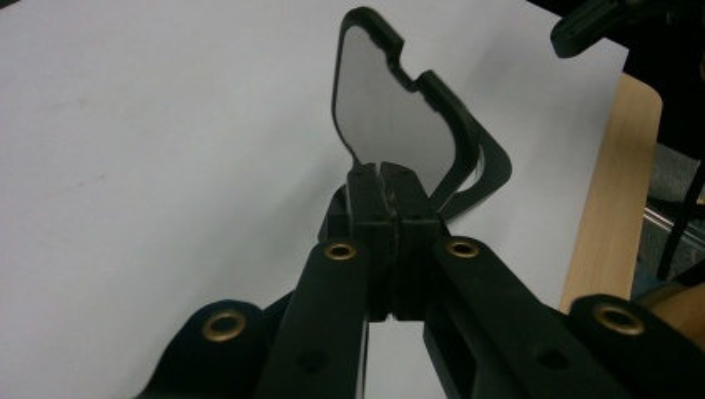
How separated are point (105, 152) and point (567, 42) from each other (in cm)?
33.4

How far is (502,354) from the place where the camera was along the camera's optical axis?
0.051 m

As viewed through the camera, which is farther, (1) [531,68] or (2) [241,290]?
(1) [531,68]

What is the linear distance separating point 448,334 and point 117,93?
1.022 ft

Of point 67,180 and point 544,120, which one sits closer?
point 67,180

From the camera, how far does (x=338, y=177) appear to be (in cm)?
28.1

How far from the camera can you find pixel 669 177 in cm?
113.6

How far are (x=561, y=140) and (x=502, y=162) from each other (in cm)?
18.7

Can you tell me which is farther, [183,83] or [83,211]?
[183,83]

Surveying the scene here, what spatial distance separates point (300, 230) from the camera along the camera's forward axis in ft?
0.835

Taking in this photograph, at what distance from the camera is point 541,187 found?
315 millimetres

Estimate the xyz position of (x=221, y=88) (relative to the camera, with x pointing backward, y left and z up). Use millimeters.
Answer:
(-303, 110, 93)

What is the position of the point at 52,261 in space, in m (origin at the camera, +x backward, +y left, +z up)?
(-0.215, 0.181, -0.037)

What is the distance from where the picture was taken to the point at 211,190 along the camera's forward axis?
256 millimetres

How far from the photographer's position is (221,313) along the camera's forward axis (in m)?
0.062

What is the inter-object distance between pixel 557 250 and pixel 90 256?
0.331 meters

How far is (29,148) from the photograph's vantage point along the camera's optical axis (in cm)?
24.7

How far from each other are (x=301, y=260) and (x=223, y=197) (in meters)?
0.072

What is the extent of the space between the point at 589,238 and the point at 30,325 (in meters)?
0.389

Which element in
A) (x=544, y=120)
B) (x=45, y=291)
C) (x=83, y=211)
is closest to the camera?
(x=45, y=291)

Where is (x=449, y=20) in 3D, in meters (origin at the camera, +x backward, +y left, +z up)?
(-0.414, -0.112, 0.207)

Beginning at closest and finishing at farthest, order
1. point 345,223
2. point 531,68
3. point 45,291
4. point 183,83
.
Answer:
point 345,223, point 45,291, point 183,83, point 531,68

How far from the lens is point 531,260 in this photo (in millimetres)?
277
